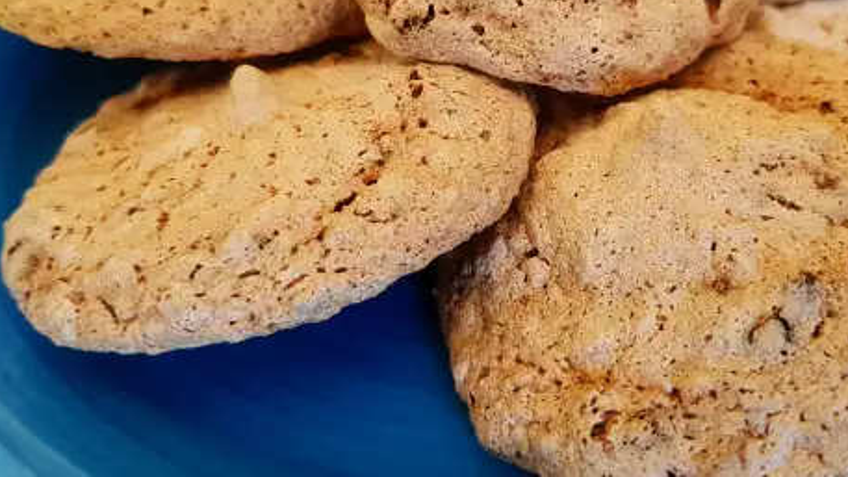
Relative to the camera, the cookie at (258,197) sits at a depth of nineteen centimetres.
Lengthwise, the cookie at (258,197) comes in at around seven centimetres.
